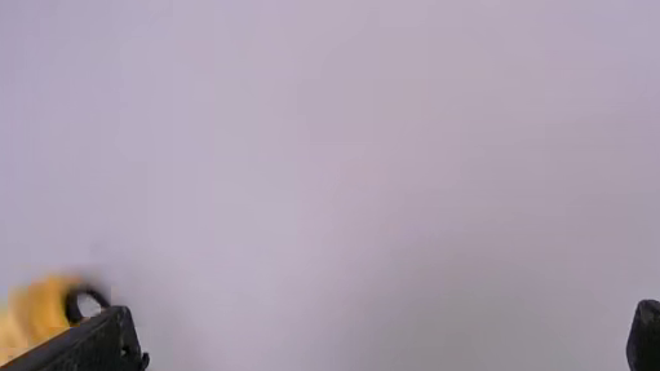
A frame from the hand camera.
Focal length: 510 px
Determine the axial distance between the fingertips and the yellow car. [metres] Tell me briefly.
The yellow car: 0.091 meters.
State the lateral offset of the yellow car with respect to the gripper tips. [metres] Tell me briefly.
Should be 0.141 meters to the left.
